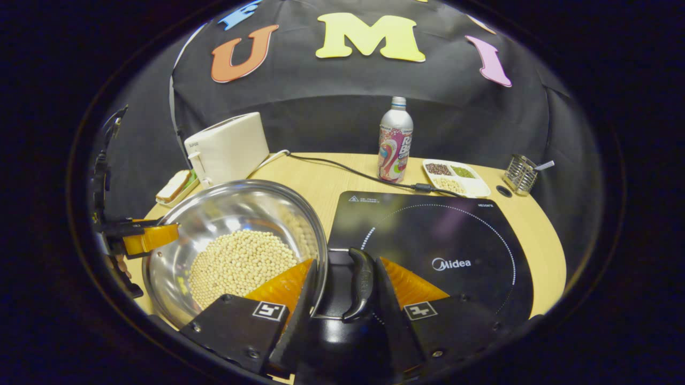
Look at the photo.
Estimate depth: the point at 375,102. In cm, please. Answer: 47.3 centimetres
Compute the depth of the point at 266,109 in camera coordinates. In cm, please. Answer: 49.7 centimetres
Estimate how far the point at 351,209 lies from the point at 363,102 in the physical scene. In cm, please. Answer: 44.4 centimetres
